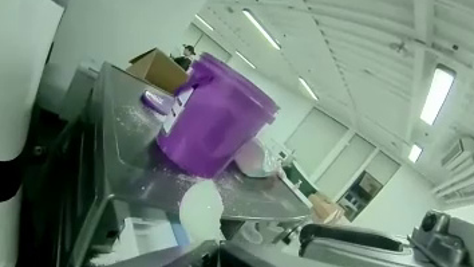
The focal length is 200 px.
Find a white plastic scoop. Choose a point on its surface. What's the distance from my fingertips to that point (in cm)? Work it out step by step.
Where the fingertips would meet: pixel (228, 235), depth ≈ 11.0 cm
White plastic scoop: pixel (201, 208), depth ≈ 13.1 cm
Ahead = object depth - fingertip depth = 13.1 - 11.0 = 2.1 cm
Right of the fingertips ≈ -1.7 cm
Down from the fingertips ≈ -0.9 cm
Total distance = √(ahead² + right² + down²) = √(2.1² + (-1.7)² + (-0.9)²) = 2.8 cm
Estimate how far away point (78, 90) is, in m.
0.922
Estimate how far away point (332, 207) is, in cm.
433.2
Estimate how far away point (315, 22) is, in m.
2.571
